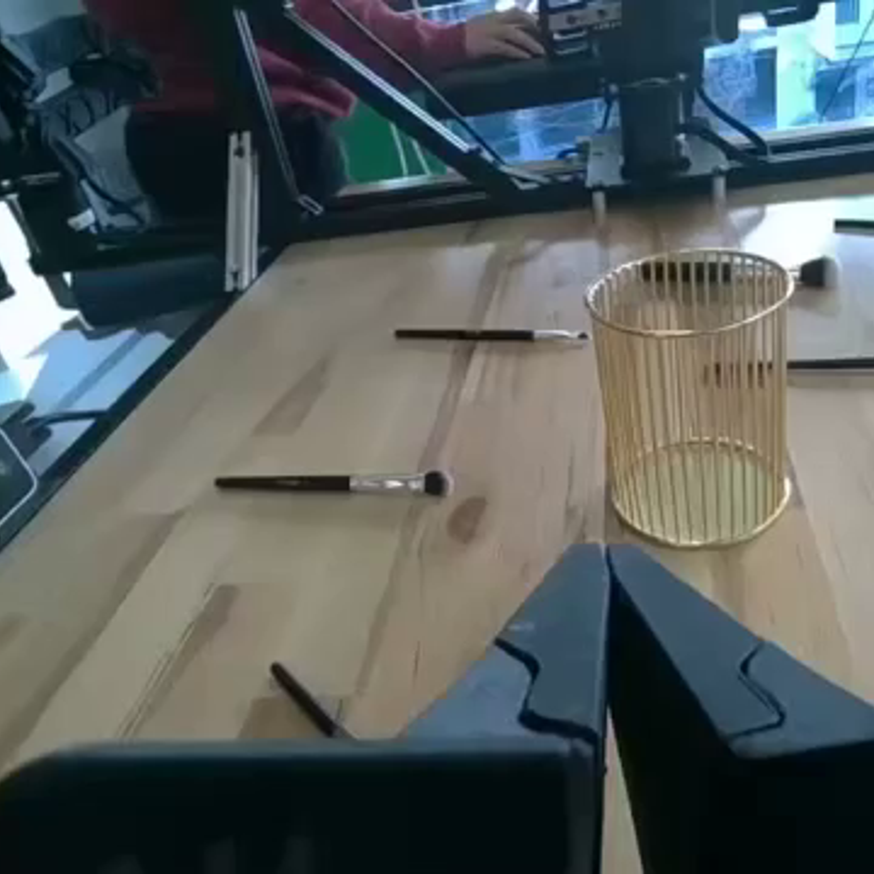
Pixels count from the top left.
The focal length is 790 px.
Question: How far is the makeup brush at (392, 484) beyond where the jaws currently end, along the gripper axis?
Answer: Roughly 272 mm ahead of the tips.

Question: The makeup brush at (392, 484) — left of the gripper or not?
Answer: yes

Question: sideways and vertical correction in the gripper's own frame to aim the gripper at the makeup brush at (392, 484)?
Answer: Shift 86 mm left and 107 mm down.

